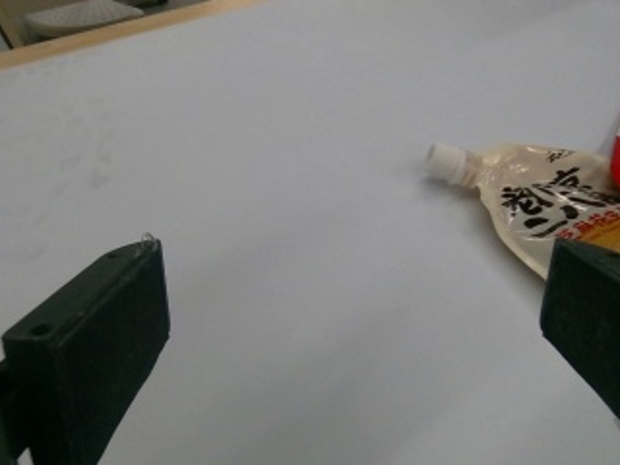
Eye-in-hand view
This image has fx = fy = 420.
Question: For this image, determine the depth of the spout pouch at (564, 212). Answer in metres. Tell me briefly.
Answer: Around 0.206 m.

Question: For this image, determine the depth of the point at (279, 30). Answer in metres. Tell me briefly.
Answer: Around 0.370 m.

Question: For this image, determine the depth of the point at (392, 109). Answer in metres. Tell me briefly.
Answer: Around 0.284 m.

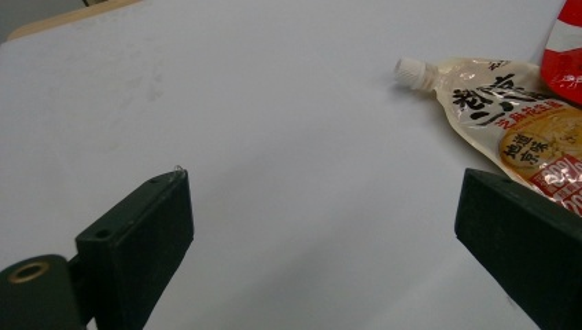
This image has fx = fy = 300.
Question: For this image, determine the depth of the spouted pouch at (512, 124). Answer in metres. Tell me briefly.
Answer: Around 0.175 m.

Question: For this image, determine the depth of the point at (545, 19). Answer in metres. Tell me briefly.
Answer: Around 0.260 m.

Question: For this image, determine the depth of the point at (330, 228). Answer in metres. Tell me briefly.
Answer: Around 0.161 m.

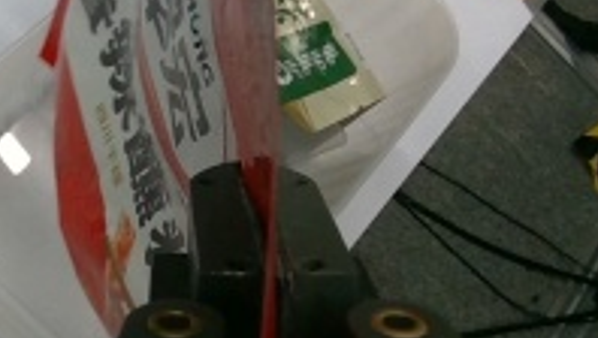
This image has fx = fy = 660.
Question: For this image, determine the depth of the small green-labelled packet at (315, 52). Answer in metres. Tell me briefly.
Answer: Around 0.238 m.

Question: For this image, determine the depth of the point at (412, 131). Answer in metres. Tell me briefly.
Answer: Around 0.402 m.

Question: For this image, determine the depth of the point at (572, 107). Answer in metres. Tell me briefly.
Answer: Around 1.337 m.

